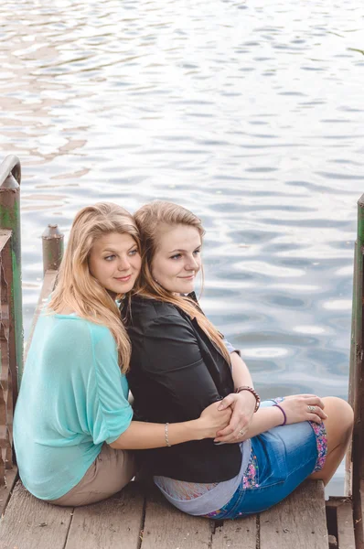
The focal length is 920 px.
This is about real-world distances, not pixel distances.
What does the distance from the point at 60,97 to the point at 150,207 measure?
10942 mm

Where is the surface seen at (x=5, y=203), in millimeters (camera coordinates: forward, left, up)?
(3482, 667, 269)

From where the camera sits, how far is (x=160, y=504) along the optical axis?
329cm

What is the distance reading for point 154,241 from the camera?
10.3ft

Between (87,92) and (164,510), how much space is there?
1145cm

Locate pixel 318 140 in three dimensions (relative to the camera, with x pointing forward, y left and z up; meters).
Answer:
(11.38, -1.69, 1.66)

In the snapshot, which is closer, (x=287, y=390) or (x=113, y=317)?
(x=113, y=317)

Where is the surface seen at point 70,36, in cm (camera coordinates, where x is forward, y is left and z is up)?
(1820, 220, 472)

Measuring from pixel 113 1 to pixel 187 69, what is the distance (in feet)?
28.5

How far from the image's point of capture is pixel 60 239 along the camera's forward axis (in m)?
5.70

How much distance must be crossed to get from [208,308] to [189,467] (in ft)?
12.7

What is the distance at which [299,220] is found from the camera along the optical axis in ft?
28.5

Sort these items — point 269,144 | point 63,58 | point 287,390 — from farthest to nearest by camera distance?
1. point 63,58
2. point 269,144
3. point 287,390

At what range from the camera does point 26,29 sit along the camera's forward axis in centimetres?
1891

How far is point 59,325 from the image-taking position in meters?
2.94

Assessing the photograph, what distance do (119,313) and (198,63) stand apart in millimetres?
13193

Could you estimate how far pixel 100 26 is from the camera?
765 inches

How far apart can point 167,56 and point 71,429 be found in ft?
46.1

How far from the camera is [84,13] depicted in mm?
21203

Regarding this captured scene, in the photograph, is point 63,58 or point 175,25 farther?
point 175,25

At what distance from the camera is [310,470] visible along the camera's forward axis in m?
3.33

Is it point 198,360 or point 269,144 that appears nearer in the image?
point 198,360

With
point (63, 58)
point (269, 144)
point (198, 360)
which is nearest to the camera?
point (198, 360)
